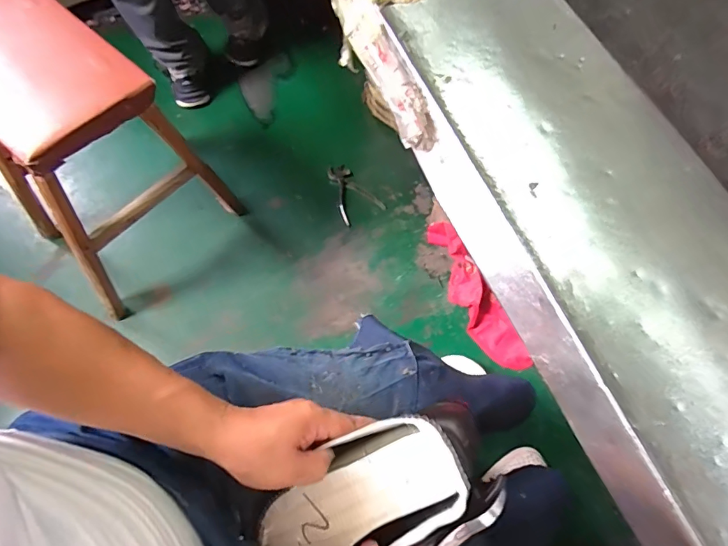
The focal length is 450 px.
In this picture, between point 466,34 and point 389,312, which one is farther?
point 389,312

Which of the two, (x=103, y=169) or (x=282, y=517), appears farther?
(x=103, y=169)

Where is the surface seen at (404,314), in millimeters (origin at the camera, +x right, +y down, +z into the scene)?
(97, 98, 1072)

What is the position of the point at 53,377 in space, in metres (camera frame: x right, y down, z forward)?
(-0.233, 0.079, 0.345)

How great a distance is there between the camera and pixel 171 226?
3.550 feet

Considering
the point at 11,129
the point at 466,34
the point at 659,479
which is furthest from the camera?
the point at 11,129

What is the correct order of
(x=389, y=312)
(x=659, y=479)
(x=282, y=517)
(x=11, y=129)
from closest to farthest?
1. (x=659, y=479)
2. (x=282, y=517)
3. (x=11, y=129)
4. (x=389, y=312)

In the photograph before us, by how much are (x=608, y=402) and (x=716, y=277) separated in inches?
6.45

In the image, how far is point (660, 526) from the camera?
331mm

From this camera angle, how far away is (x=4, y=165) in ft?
3.088

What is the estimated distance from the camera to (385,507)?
38.8 centimetres

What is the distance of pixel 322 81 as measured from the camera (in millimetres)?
1281

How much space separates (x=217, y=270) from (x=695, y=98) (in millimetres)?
959

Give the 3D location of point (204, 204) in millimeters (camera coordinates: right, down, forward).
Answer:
(-388, -167, 1107)

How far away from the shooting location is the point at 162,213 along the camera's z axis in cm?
106.8

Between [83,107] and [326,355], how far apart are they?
55.1cm

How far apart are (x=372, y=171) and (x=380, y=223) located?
0.228 metres

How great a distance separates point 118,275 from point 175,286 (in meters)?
0.121

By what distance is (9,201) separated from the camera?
1.158 meters

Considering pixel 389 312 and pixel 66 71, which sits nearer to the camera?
pixel 66 71

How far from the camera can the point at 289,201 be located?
1.176 meters

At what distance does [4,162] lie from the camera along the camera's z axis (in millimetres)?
931

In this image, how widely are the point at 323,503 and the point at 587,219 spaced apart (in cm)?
35.1
